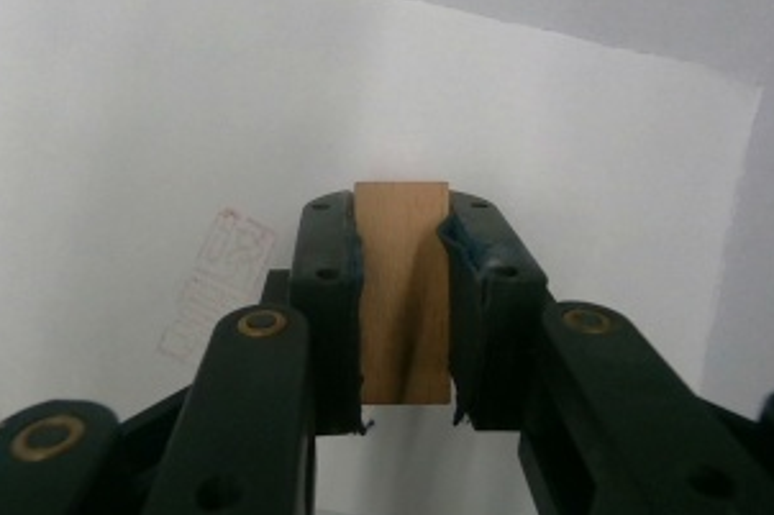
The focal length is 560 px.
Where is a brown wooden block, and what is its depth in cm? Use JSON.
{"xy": [401, 208], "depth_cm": 9.7}
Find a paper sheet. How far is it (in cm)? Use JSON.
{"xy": [180, 93], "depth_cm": 10.9}
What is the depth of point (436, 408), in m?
0.111
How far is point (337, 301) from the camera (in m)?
0.079
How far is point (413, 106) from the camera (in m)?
0.110
